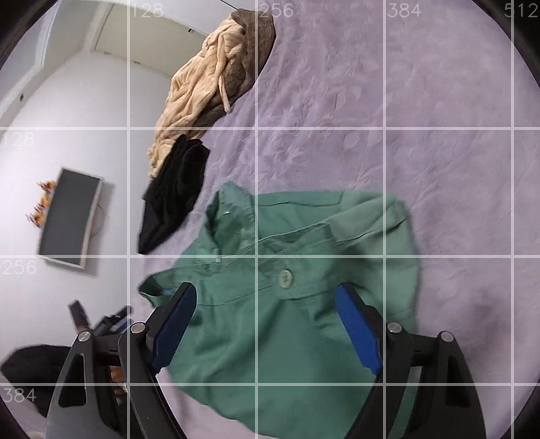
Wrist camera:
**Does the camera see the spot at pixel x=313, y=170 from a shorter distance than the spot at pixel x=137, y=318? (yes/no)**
yes

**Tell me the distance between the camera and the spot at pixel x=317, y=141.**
roughly 0.249m

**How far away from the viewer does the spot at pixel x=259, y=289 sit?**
roughly 0.244m

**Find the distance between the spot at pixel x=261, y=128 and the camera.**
roughly 0.349m

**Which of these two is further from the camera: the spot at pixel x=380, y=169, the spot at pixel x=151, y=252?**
the spot at pixel x=151, y=252

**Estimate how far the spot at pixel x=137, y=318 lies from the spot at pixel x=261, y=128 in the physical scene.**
roughly 0.809m

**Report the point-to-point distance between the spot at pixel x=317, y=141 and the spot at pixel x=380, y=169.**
roughly 0.101m

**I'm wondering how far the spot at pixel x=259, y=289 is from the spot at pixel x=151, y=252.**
roughly 0.602m

